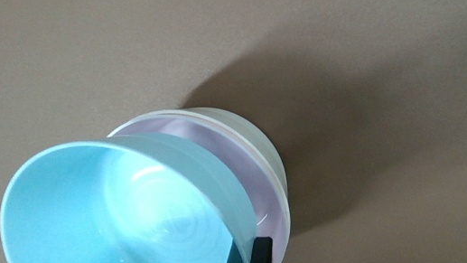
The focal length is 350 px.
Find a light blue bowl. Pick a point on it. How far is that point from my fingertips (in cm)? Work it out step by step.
Where the fingertips would meet: at (252, 256), depth ≈ 16.4 cm
Light blue bowl: at (107, 218), depth ≈ 20.2 cm
Ahead = object depth − fingertip depth = 20.2 − 16.4 = 3.8 cm
Right of the fingertips ≈ -8.7 cm
Down from the fingertips ≈ -0.8 cm
Straight-line distance = √(ahead² + right² + down²) = √(3.8² + (-8.7)² + (-0.8)²) = 9.5 cm
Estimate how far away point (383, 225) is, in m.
0.22
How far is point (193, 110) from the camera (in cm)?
20.4
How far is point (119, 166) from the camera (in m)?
0.19
